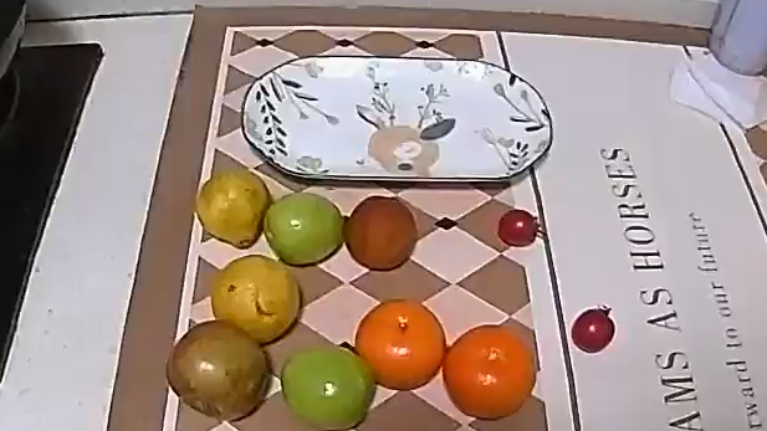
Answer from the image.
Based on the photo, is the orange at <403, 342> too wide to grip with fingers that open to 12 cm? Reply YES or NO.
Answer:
NO
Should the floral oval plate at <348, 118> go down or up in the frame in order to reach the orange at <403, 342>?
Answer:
down
